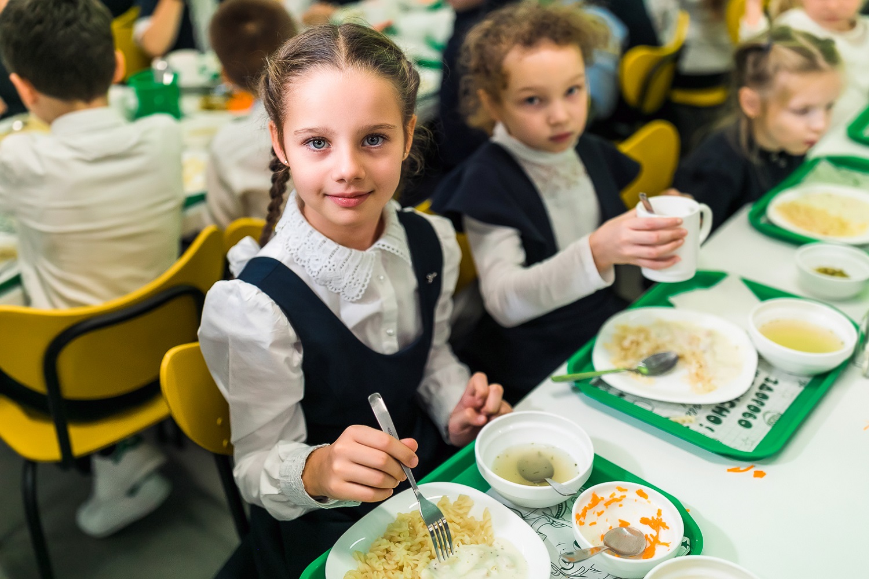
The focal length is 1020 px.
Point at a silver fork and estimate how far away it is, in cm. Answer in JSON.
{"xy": [426, 505], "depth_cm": 105.1}
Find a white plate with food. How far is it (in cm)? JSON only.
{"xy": [694, 345], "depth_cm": 132.0}
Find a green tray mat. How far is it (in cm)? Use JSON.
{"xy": [685, 432], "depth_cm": 117.1}
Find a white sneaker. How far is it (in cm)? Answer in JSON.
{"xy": [123, 507], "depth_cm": 175.3}
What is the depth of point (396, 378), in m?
1.30
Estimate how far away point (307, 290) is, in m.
1.19
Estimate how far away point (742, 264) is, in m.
1.52
